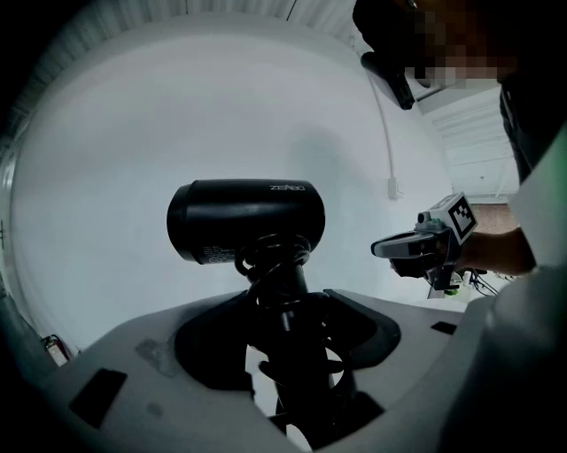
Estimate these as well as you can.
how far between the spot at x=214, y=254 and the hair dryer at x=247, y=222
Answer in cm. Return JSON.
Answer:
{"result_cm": 4.2}
